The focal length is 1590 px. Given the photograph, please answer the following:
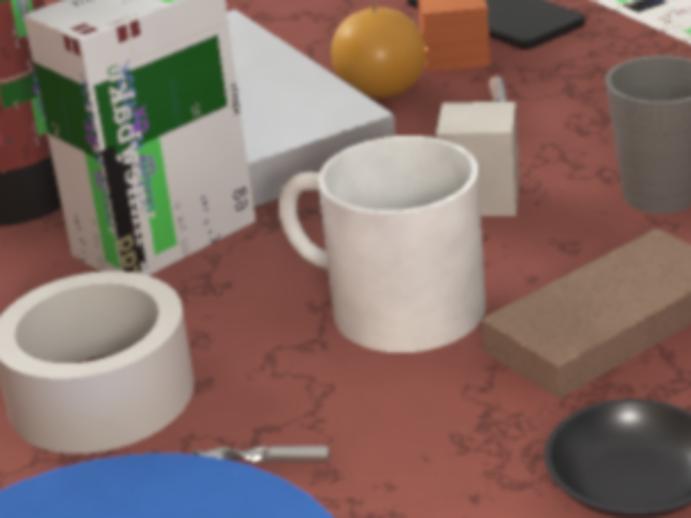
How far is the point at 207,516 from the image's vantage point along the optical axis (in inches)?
30.60

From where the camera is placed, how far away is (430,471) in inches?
31.63

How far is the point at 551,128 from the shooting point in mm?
1107

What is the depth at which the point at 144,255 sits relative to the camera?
3.214 ft

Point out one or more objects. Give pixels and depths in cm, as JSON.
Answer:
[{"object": "mug", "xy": [401, 253], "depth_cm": 85.9}, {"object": "block", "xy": [489, 146], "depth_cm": 98.5}]

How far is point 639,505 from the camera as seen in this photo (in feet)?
2.493

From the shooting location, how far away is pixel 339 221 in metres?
0.866

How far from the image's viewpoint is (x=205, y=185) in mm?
993

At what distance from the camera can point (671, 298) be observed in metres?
0.873

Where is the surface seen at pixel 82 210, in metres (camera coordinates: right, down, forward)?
(-0.159, -0.030, 0.979)
